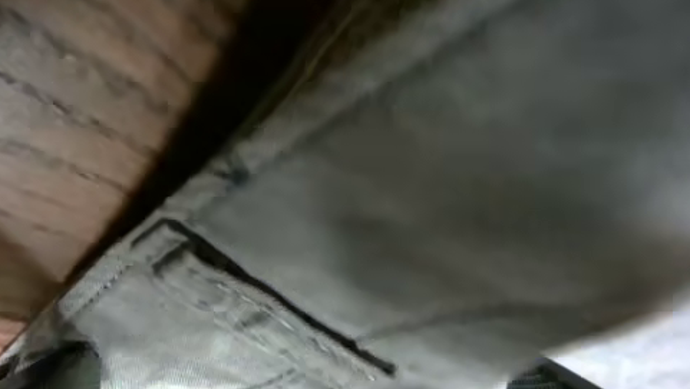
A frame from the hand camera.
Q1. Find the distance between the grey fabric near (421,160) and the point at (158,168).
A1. ~3.7cm

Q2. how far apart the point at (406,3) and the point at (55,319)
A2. ~7.5cm

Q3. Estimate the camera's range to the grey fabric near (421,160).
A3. ~6.8cm

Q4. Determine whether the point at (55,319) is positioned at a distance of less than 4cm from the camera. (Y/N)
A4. N

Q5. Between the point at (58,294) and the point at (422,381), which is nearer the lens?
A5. the point at (58,294)

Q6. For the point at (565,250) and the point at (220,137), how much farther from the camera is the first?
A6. ~2.3cm

